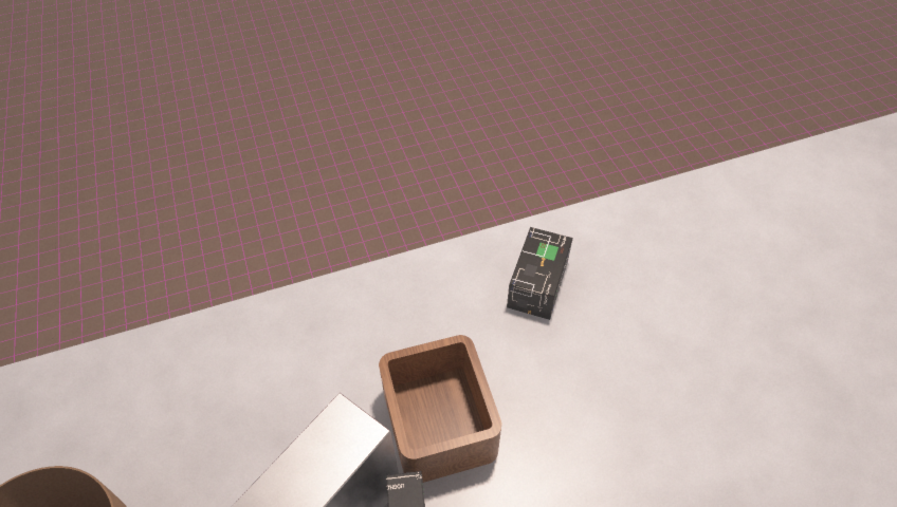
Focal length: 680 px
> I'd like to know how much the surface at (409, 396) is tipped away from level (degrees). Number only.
0
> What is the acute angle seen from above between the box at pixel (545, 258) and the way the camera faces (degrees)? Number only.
20
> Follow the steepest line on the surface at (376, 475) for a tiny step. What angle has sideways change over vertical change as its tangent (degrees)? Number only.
0
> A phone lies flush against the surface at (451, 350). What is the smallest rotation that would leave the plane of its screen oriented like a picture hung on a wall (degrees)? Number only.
1
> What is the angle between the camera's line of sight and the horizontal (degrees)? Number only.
52
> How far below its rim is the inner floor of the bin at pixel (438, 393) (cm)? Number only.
4.2
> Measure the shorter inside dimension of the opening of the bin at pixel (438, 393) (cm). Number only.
5.9
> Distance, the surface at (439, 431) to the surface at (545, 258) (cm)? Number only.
16.8
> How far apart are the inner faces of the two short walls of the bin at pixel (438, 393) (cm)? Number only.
7.1
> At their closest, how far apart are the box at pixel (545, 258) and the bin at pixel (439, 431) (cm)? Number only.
6.7
